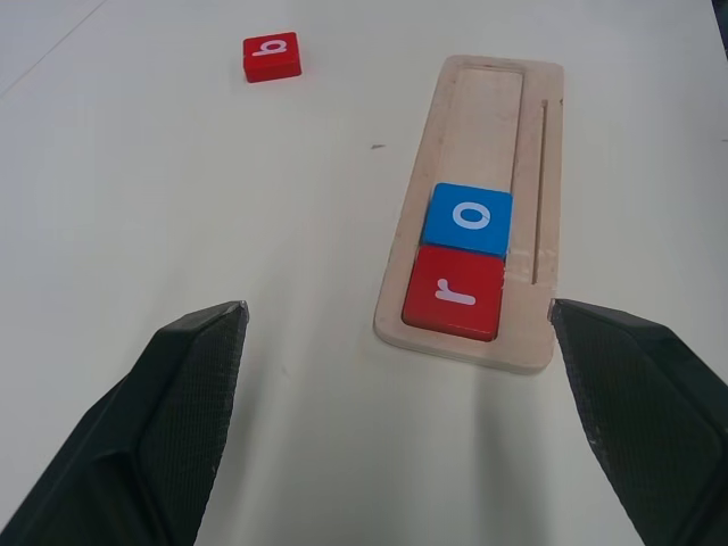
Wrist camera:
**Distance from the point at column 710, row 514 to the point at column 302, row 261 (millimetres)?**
135

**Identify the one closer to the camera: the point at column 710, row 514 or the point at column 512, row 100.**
point at column 710, row 514

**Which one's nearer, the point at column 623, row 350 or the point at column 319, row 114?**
point at column 623, row 350

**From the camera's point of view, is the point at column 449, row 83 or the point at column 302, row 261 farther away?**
point at column 449, row 83

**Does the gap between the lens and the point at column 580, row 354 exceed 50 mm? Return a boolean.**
true

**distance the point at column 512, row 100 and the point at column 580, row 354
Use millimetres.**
152

